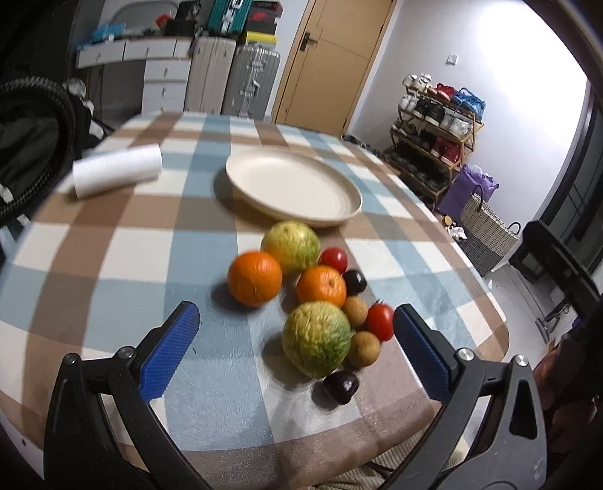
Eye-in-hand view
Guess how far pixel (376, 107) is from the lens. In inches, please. 96.2 in
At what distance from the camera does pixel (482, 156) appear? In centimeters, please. 138.0 cm
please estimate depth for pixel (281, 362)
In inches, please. 6.6 in
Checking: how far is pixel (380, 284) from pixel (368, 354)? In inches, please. 4.8 in
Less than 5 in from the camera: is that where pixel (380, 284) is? no
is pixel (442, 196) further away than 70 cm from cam yes
